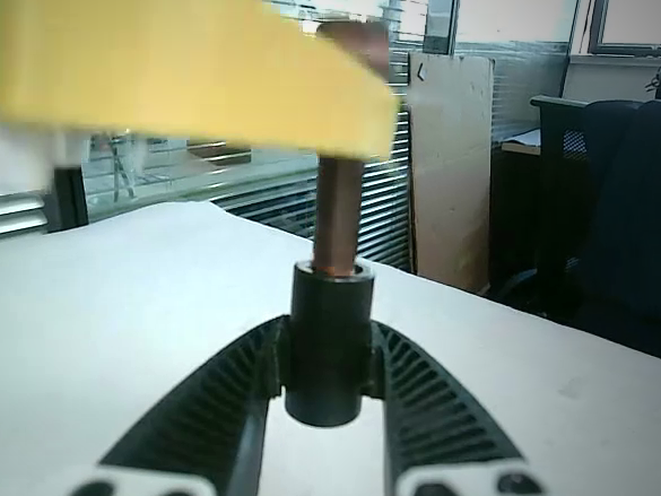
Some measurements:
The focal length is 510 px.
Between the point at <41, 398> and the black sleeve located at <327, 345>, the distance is three hundred five millimetres.
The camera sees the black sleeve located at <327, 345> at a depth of one hundred twenty-three millimetres.
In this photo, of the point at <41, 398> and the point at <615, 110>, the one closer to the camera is the point at <41, 398>.
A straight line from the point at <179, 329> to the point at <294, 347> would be three hundred twenty-eight millimetres long.
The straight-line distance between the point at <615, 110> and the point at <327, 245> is four hundred eighty-three millimetres.
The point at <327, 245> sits one hundred twenty-four millimetres from the camera.
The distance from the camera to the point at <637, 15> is two thousand three hundred fifty-six millimetres.
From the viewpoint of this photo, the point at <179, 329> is four hundred thirty-one millimetres away.
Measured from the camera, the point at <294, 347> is one hundred twenty-eight millimetres away.
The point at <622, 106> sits four hundred ninety-two millimetres from the camera.
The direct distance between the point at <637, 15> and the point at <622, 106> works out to two thousand three hundred ninety-three millimetres.
